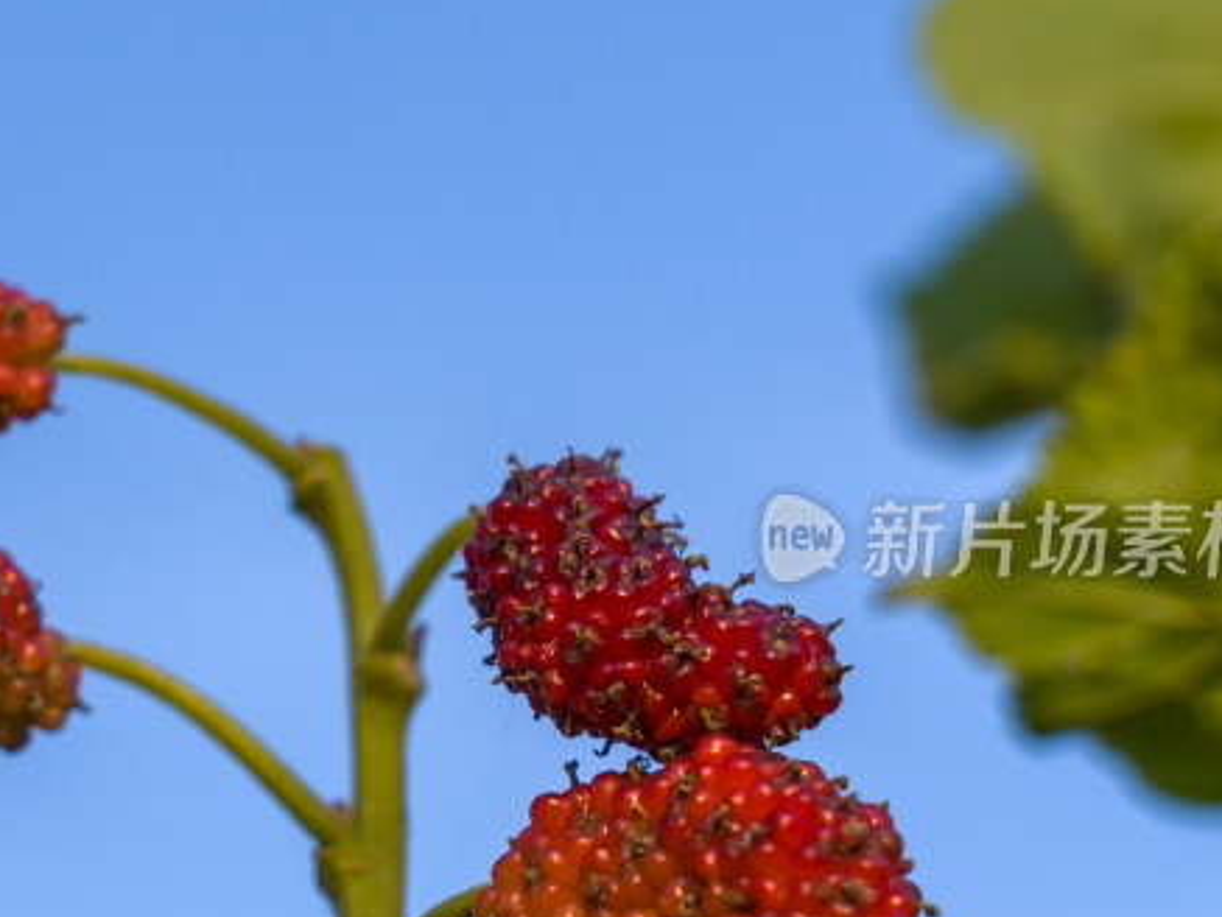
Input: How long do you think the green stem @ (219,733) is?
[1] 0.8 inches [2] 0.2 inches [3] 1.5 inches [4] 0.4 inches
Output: [1]
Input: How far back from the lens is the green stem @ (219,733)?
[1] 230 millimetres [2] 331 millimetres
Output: [1]
